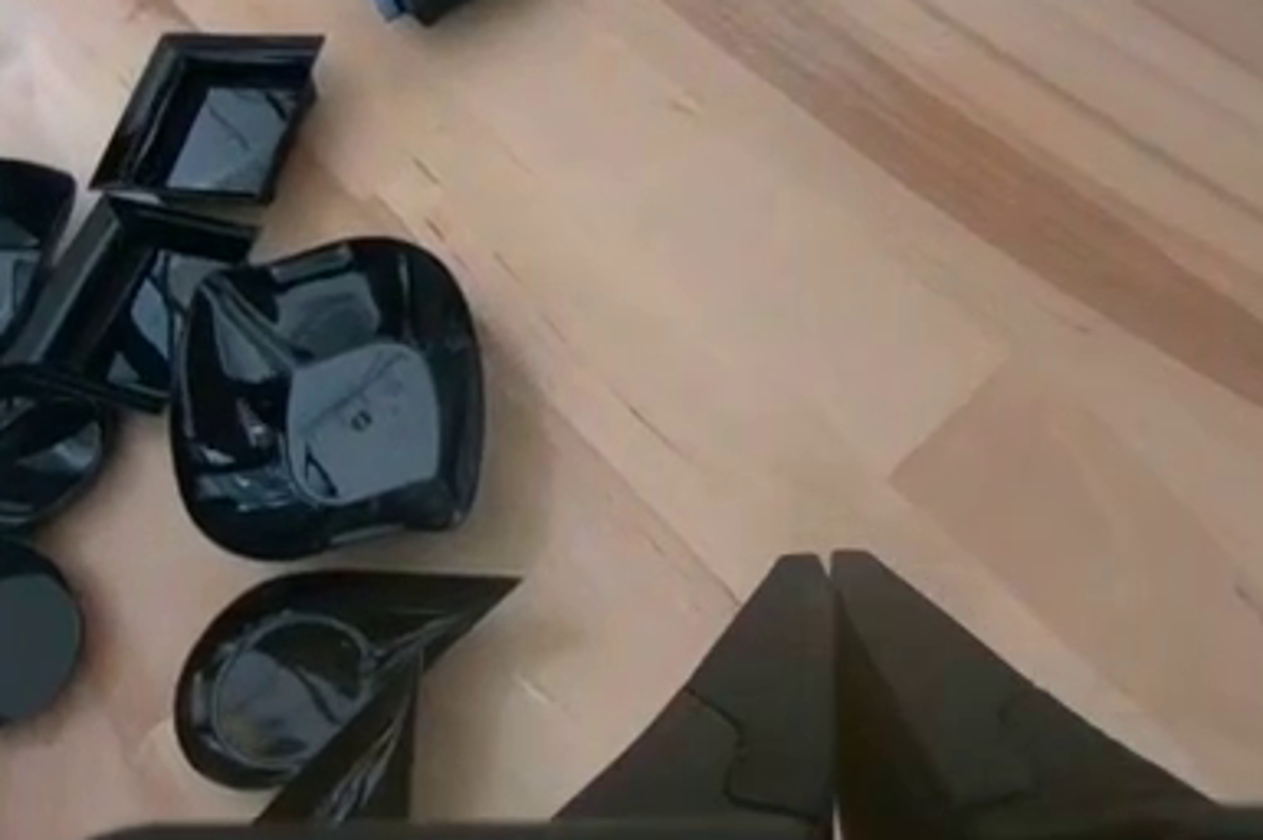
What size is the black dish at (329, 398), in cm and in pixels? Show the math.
Actual size ≈ 8.2 cm
Edges: (171, 429), (480, 368)
Size in the image = √((480 − 171)² + (429 − 368)²) = 315 px
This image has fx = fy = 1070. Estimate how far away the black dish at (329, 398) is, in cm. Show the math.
Distance from the camera = focal length × actual size / size in the image = 1070 × 8.2 / 315 = 27.9 cm
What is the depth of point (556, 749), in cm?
24.9
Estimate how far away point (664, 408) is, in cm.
27.9
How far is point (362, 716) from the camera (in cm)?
24.2
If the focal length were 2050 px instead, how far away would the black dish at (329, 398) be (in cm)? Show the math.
Distance from the camera = focal length × actual size / size in the image = 2050 × 8.2 / 315 = 53.4 cm
